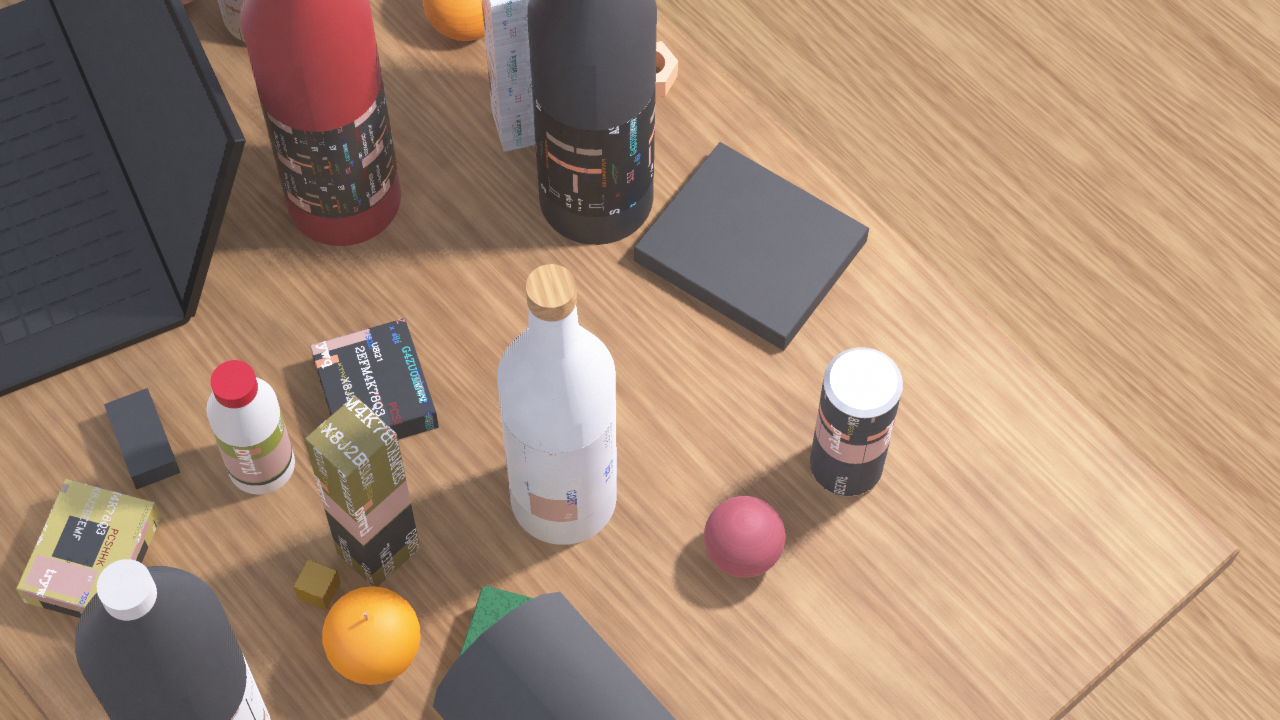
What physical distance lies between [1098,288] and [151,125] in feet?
4.40

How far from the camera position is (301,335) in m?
1.66

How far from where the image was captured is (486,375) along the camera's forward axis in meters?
1.64

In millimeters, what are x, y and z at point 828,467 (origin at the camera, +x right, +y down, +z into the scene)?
(132, 75, 1566)

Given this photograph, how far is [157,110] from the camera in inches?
63.67

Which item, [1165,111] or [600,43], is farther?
[1165,111]

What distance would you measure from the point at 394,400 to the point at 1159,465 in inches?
46.99

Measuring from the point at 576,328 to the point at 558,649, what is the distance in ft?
1.44

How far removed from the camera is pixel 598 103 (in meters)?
1.53

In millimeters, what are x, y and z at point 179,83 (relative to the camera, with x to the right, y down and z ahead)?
(-323, -194, 1568)

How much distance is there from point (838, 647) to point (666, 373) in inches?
9.60

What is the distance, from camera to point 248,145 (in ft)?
5.70

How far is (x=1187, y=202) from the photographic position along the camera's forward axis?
268.3cm

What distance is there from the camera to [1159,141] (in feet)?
8.94

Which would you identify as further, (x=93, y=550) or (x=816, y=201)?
(x=816, y=201)

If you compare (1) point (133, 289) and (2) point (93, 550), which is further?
(1) point (133, 289)

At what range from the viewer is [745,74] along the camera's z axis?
276.8 cm
